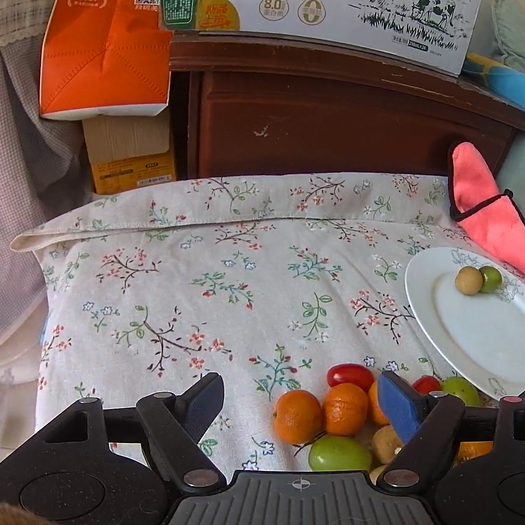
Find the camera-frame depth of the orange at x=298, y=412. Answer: The scene depth at the orange at x=298, y=412 is 18.3 centimetres.
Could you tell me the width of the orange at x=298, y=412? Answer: Measured across, the orange at x=298, y=412 comes to 2.8 centimetres.
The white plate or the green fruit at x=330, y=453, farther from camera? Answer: From the camera's viewpoint, the farther of the white plate and the green fruit at x=330, y=453 is the white plate.
